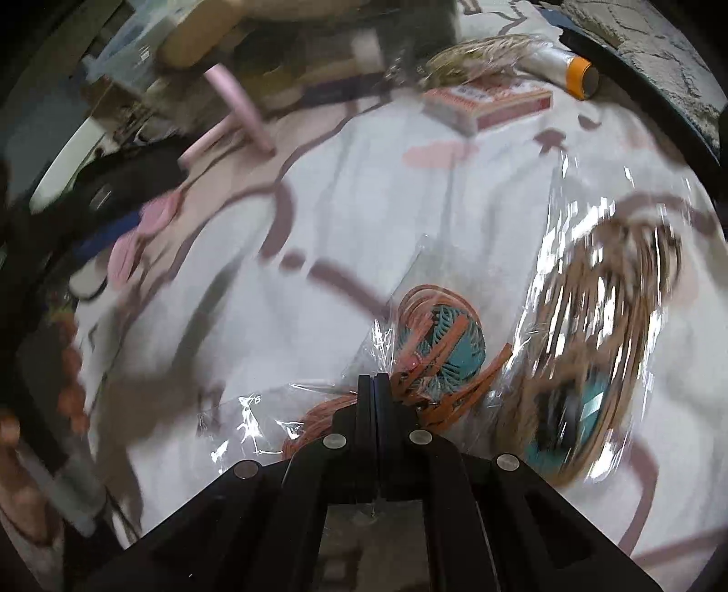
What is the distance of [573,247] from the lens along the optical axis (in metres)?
0.118

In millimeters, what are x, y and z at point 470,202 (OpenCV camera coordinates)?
(61, -65, 148)

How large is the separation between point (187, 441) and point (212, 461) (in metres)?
0.027

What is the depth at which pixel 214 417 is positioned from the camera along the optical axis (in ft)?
0.467

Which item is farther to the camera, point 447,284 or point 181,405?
point 181,405

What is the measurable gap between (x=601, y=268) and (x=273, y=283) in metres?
0.187

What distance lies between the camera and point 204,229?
0.211m

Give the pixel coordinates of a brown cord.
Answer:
[605,337]

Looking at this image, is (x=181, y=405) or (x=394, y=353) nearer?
(x=394, y=353)

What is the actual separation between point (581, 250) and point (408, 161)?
12.5 cm

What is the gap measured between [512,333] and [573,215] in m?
0.085

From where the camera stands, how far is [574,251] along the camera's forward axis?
117 mm

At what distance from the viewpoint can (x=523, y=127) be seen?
15.9 centimetres

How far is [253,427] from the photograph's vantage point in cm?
12.0

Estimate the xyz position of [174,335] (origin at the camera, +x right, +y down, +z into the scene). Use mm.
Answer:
(-147, 17, 179)

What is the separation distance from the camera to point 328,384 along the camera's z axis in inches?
5.17

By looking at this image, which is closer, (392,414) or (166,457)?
(392,414)

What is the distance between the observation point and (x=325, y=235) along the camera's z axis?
16.2 cm

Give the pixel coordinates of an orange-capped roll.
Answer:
(578,75)

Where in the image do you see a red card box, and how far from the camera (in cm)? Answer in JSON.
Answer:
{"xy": [487, 103], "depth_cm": 16.0}
